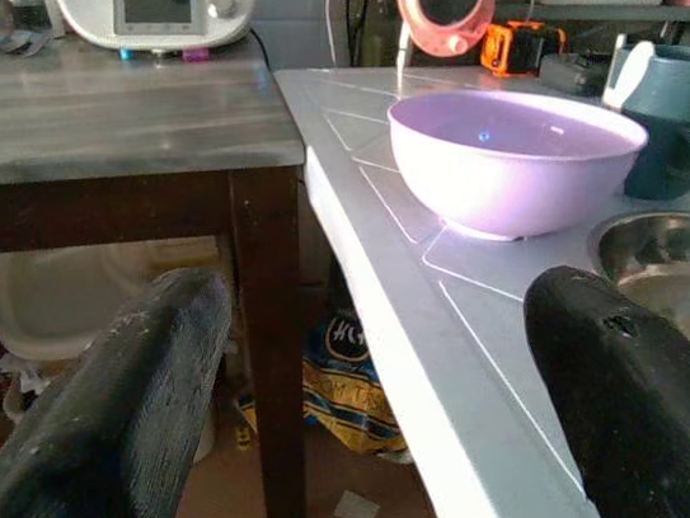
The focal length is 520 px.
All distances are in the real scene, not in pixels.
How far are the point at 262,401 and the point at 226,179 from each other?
0.999 ft

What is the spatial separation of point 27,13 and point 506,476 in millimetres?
972

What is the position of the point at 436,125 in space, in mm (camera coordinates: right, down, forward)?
(60, -88, 337)

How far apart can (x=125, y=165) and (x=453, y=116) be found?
259 mm

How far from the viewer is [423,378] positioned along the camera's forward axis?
7.88 inches

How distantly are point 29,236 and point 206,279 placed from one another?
442 mm

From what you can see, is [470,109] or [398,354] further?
[470,109]

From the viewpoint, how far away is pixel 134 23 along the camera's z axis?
706mm

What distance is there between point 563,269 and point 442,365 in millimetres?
117

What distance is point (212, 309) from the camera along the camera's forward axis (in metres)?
0.09

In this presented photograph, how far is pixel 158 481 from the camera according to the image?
0.07 metres

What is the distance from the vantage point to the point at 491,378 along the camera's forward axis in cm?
19.8

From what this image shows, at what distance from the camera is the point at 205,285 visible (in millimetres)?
90

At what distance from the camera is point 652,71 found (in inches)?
12.26

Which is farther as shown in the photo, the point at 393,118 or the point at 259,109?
the point at 259,109

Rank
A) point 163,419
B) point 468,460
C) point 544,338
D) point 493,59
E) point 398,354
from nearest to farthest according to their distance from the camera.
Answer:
point 163,419
point 544,338
point 468,460
point 398,354
point 493,59

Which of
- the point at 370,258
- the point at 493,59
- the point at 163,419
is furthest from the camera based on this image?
the point at 493,59

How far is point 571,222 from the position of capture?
269 millimetres

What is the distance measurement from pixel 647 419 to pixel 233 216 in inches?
17.29

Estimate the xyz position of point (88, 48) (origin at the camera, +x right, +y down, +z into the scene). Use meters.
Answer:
(-0.382, -0.313, 0.766)

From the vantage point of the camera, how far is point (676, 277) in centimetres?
25.1

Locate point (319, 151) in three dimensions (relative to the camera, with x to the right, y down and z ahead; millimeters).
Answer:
(-21, -89, 427)

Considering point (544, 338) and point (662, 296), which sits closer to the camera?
point (544, 338)
